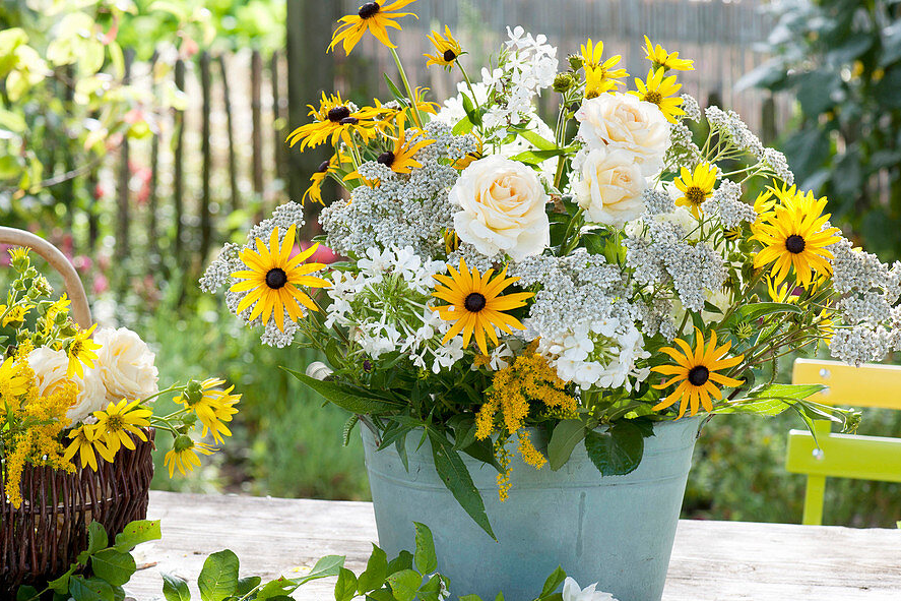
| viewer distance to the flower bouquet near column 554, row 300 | 109.3 centimeters |
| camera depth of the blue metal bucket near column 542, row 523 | 122.9 centimeters |
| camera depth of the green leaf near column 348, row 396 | 119.4 centimeters |
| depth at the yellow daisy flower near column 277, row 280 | 113.0 centimeters |
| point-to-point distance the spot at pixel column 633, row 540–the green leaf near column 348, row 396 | 27.5 centimeters |
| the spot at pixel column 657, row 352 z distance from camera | 117.0 centimeters |
